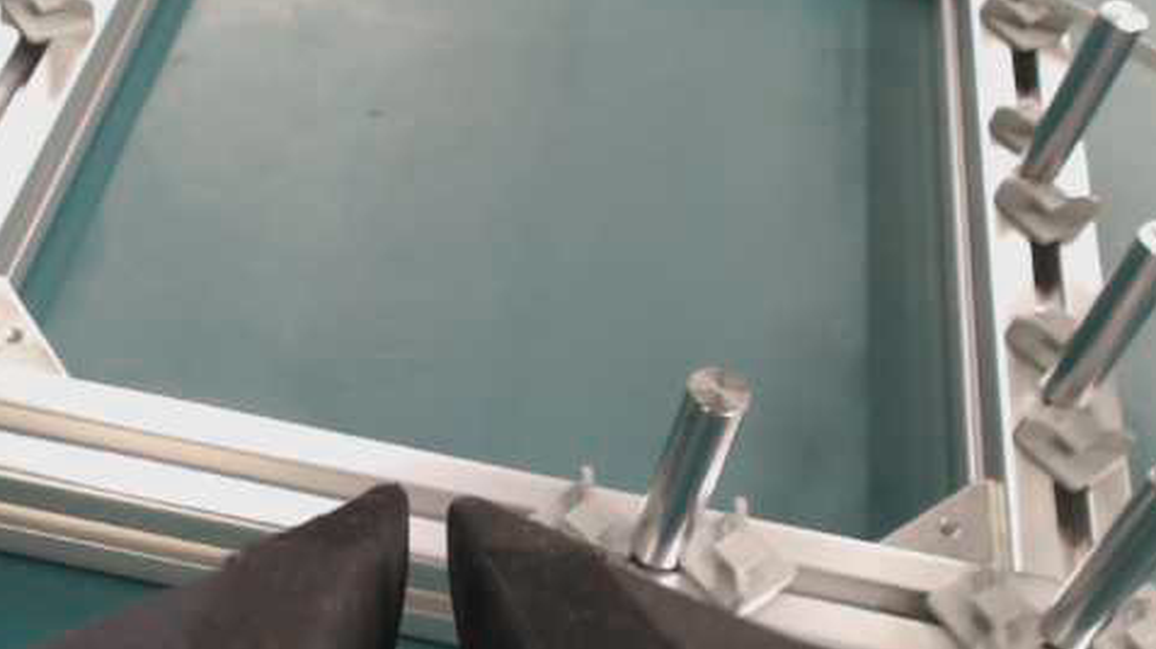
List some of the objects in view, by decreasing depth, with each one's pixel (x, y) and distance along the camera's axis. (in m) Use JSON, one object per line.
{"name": "silver metal rod", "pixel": [1106, 47], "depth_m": 0.385}
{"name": "silver metal rod", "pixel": [701, 439], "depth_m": 0.300}

